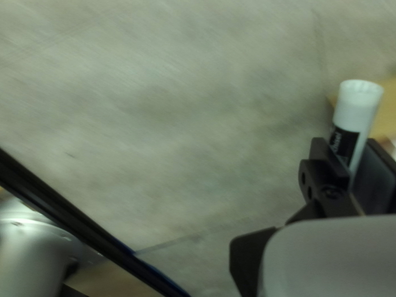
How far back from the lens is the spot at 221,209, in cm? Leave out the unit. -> 38.3
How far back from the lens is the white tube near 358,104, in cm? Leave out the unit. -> 12.2
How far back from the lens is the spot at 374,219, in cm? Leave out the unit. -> 7.8
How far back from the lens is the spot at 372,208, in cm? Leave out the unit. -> 13.0
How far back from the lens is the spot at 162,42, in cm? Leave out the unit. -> 22.9
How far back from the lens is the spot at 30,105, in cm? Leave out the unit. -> 26.7
